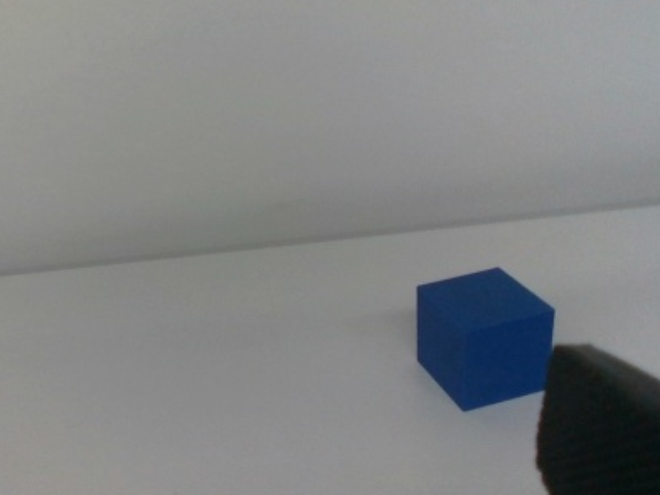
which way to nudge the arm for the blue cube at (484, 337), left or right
right

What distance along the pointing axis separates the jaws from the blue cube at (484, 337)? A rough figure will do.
24 centimetres

